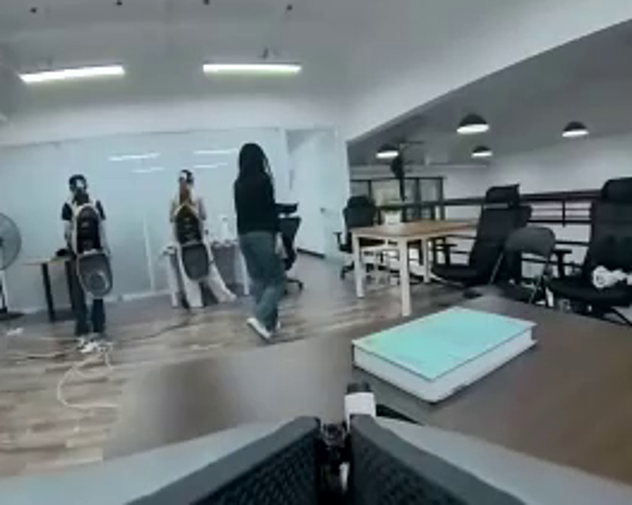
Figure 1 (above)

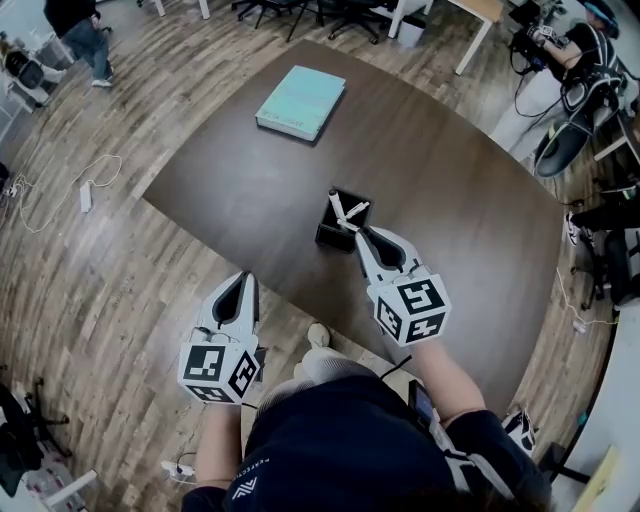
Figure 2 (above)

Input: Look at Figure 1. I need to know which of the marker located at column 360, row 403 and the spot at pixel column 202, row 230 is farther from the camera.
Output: spot at pixel column 202, row 230
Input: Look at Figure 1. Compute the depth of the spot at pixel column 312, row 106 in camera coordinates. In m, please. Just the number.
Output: 5.5
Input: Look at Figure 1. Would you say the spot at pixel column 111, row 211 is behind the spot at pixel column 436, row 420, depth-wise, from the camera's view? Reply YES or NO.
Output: YES
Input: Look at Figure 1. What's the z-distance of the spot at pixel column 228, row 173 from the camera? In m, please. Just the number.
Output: 5.2
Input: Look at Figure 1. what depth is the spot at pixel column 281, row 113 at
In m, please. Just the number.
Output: 5.3
